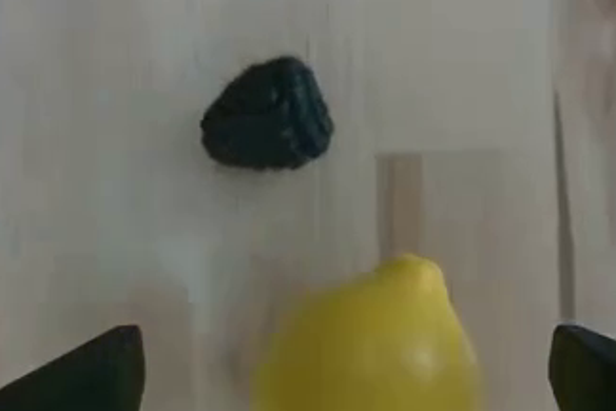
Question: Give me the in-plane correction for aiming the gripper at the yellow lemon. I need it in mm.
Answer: 0 right / 3 down

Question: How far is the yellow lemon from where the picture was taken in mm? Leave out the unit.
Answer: 107

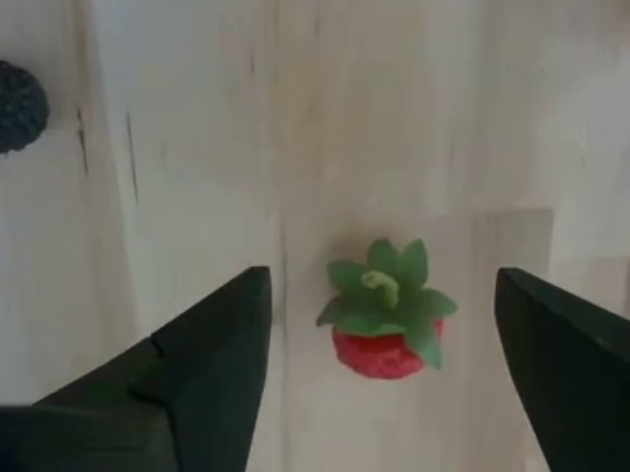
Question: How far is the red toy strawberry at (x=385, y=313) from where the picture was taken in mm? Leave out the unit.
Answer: 148

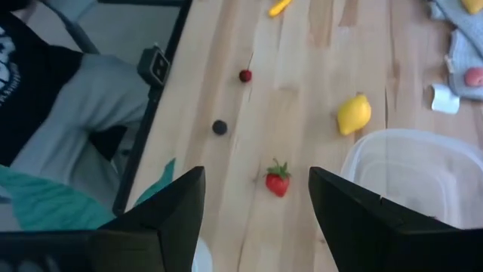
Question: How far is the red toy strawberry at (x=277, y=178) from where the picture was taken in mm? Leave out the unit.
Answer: 328

